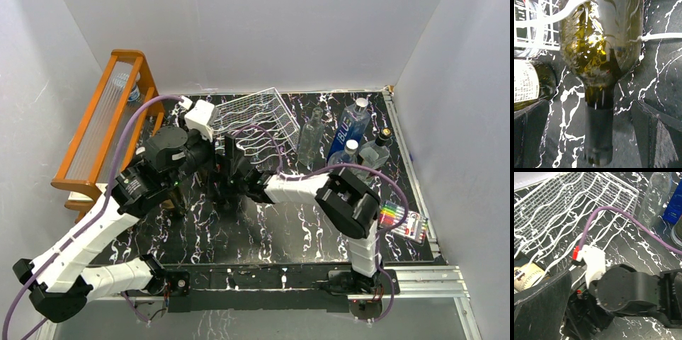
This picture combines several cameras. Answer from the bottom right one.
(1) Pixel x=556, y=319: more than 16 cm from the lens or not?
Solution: no
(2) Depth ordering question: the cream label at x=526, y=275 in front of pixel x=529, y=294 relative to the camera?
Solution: no
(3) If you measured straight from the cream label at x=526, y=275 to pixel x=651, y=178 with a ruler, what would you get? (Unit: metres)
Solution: It comes to 0.363 m.
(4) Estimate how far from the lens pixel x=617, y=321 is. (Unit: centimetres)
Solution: That's 45.0 cm.
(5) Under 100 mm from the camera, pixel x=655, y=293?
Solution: no
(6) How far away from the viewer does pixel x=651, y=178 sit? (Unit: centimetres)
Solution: Close to 39.1 cm.
